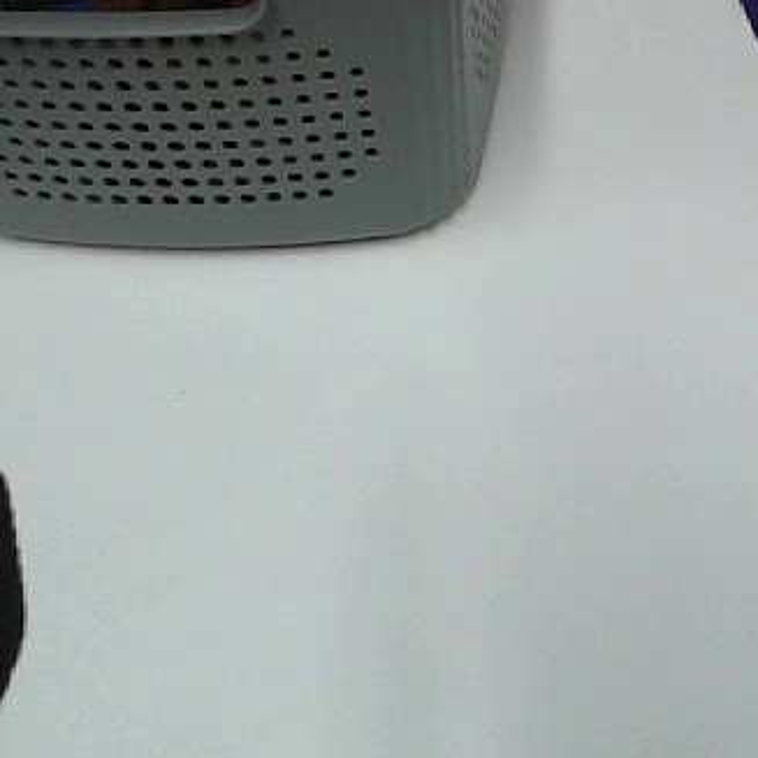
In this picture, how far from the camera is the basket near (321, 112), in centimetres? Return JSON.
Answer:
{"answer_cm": 41.3}
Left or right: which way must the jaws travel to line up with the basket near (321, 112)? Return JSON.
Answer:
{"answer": "left"}
